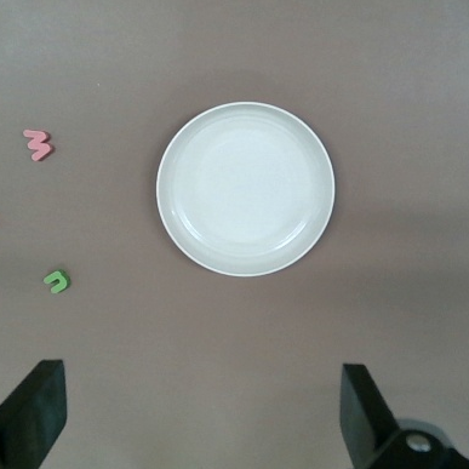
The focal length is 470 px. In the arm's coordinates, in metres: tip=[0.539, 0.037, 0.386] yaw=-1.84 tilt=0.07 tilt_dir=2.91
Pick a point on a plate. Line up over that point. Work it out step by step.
Plate: at (244, 176)
Where the gripper would land: (224, 191)
Offset right in the picture ≈ 0.023 m
Offset up in the picture ≈ 0.018 m
Picture right, in the arm's axes = (cos(yaw), sin(yaw)) = (cos(-1.84), sin(-1.84)) = (-0.266, -0.964)
Picture up, in the arm's axes = (-sin(yaw), cos(yaw)) = (0.964, -0.266)
Move = offset right × picture right + offset up × picture up = 0.023 × (-0.266, -0.964) + 0.018 × (0.964, -0.266) = (0.011, -0.027) m
Target = tip + move = (0.539, 0.037) + (0.011, -0.027) = (0.550, 0.010) m
Distance to move = √(0.011² + (-0.027)²) = 0.029 m
Lined up before the move (within 0.02 m)? 0.029 ≥ 0.02, so no
